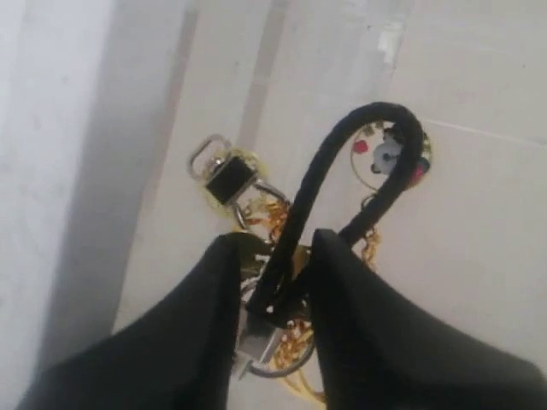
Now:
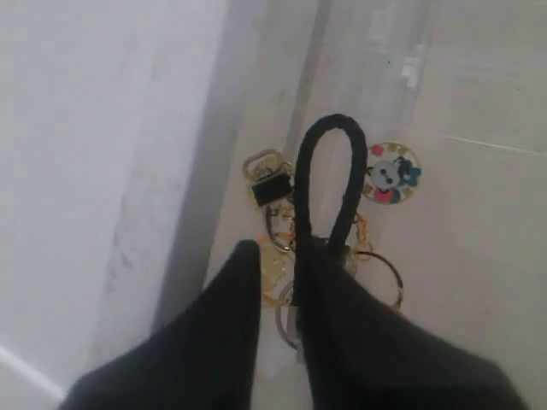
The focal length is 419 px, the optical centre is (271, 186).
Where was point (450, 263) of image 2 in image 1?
[427, 255]
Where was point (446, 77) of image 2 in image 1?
[426, 51]
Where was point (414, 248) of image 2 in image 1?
[389, 240]
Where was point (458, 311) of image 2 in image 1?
[435, 307]
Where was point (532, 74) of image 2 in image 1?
[519, 49]
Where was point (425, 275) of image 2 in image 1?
[400, 268]
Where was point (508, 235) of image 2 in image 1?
[489, 225]
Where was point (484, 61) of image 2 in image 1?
[467, 34]
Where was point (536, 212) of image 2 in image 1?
[519, 200]
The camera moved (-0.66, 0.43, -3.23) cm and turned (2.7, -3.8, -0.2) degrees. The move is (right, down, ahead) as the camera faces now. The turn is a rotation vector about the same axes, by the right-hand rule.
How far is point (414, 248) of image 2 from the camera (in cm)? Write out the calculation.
In image 1: (389, 240)
Lens distortion: small
With the camera's turn undone = (389, 240) rotated by (-2.7, 3.8, 0.2) degrees = (420, 262)
Parallax in y = 262 - 248 = 14 px
Pixels from centre = 262 - 186 = 76 px
Depth = (focal length × move down - pixels from centre × move ahead) / parallax = (419 × 0.43 - 76 × (-3.23)) / 14 = (180.17 - (-245.48)) / 14 = 425.65 / 14 = 30.4 cm
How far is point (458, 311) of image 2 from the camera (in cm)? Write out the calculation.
In image 1: (435, 307)
Lens distortion: small
With the camera's turn undone = (435, 307) rotated by (-2.7, 3.8, 0.2) degrees = (470, 333)
Parallax in y = 333 - 311 = 22 px
Pixels from centre = 333 - 186 = 147 px
Depth = (focal length × move down - pixels from centre × move ahead) / parallax = (419 × 0.43 - 147 × (-3.23)) / 22 = (180.17 - (-474.81)) / 22 = 654.98 / 22 = 29.8 cm
